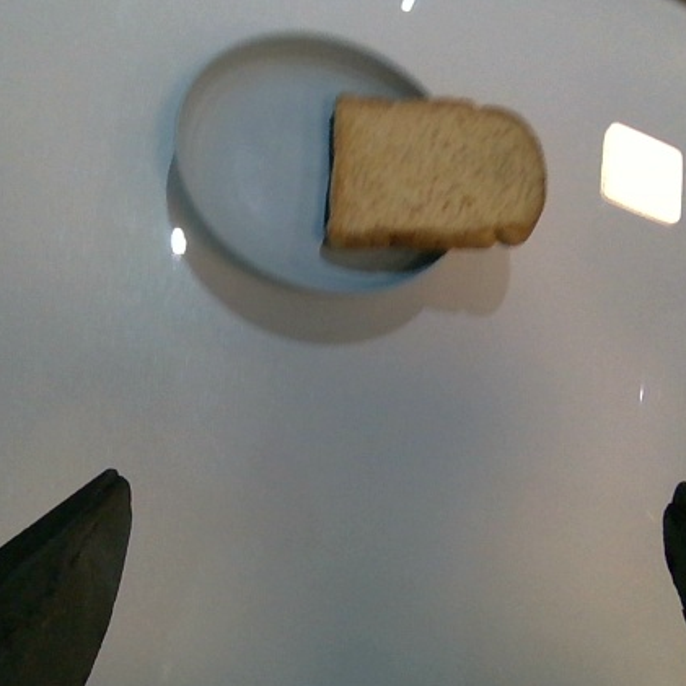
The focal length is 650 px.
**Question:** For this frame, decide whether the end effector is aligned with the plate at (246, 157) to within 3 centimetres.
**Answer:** no

